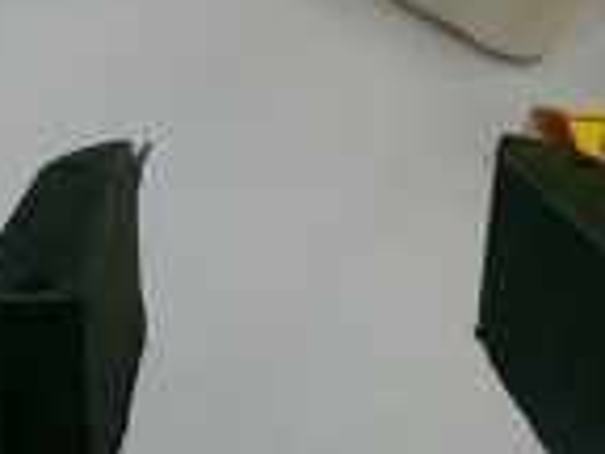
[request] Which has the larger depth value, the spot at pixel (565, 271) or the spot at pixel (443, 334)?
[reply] The spot at pixel (443, 334).
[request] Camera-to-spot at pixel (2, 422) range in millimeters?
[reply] Roughly 78mm.
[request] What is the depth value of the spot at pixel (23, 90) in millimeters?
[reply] Roughly 312mm.
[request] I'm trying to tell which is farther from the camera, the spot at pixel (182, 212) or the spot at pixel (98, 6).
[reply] The spot at pixel (98, 6).
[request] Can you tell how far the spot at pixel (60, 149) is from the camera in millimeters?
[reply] Roughly 295mm.
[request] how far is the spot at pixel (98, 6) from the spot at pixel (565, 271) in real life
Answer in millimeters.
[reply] Roughly 301mm.
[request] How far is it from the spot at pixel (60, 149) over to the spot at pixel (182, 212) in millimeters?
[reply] Roughly 46mm.
